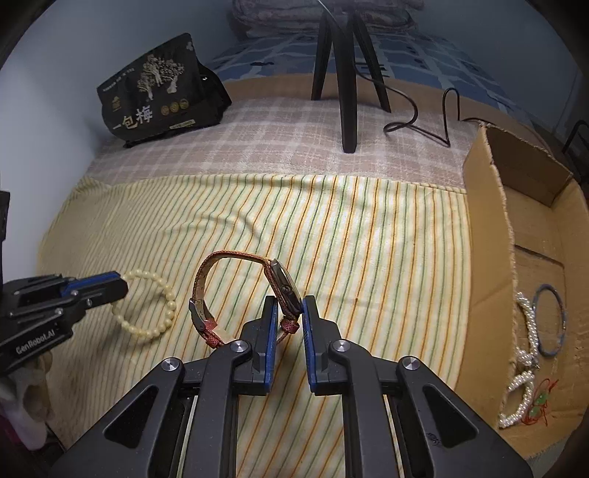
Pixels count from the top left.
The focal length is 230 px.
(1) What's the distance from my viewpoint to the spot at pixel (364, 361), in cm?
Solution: It's 6.9 centimetres away.
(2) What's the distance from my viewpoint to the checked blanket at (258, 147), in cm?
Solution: It's 23.9 centimetres away.
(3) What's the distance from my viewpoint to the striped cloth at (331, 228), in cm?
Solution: It's 17.5 centimetres away.
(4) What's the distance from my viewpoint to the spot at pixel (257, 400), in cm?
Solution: It's 12.8 centimetres away.
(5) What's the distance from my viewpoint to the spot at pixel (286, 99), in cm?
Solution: It's 28.8 centimetres away.
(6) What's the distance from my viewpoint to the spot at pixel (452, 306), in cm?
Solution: It's 13.1 centimetres away.
